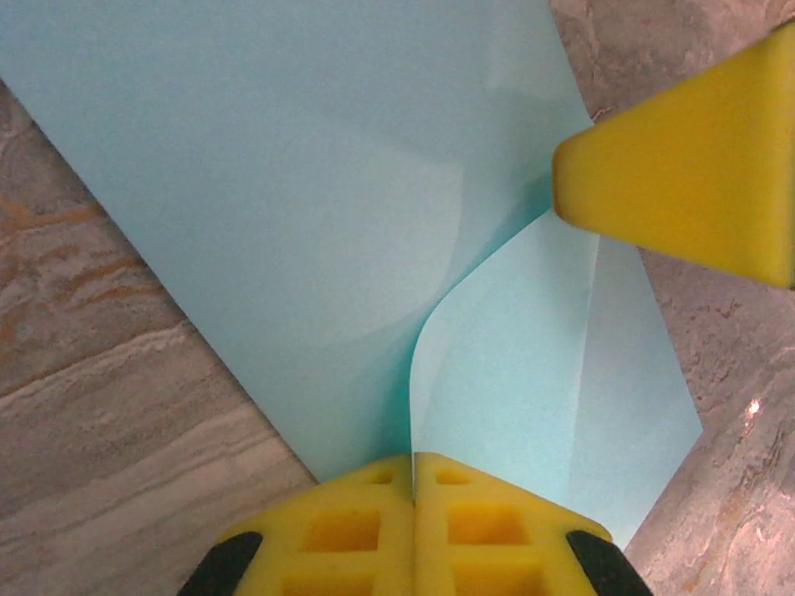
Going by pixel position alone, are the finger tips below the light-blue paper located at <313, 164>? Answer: yes
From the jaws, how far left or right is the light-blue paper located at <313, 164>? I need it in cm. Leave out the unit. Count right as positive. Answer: -1.7
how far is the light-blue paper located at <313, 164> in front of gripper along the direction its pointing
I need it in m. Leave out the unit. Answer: 0.014
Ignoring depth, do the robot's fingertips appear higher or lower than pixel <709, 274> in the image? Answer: lower
